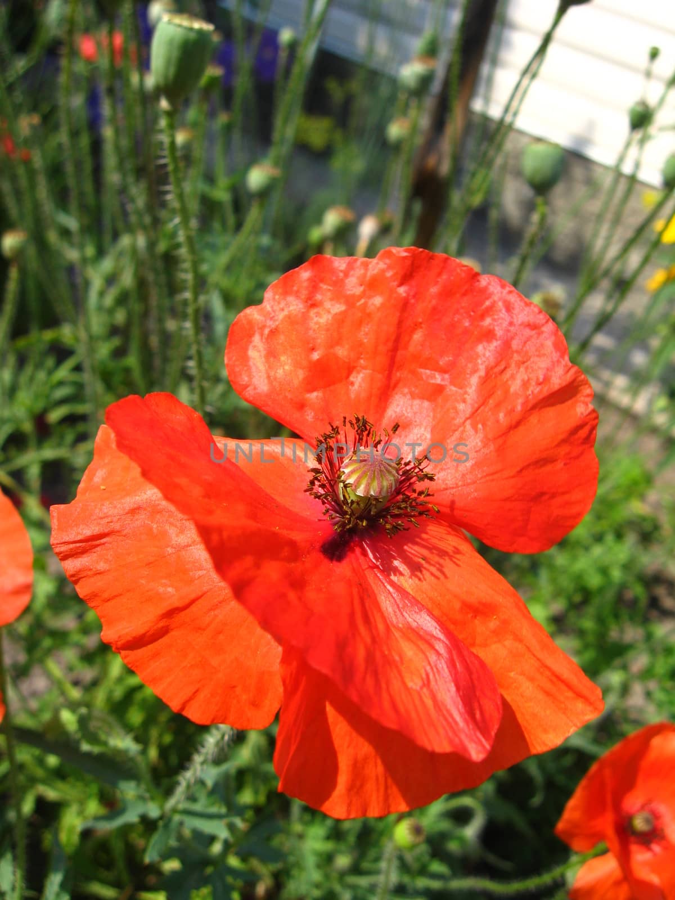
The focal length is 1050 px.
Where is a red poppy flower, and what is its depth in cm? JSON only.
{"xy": [344, 532], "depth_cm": 18.5}
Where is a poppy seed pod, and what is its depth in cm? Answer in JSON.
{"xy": [180, 55], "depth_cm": 19.5}
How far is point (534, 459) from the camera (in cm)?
17.8
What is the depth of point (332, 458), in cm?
18.9
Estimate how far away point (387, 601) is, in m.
0.174
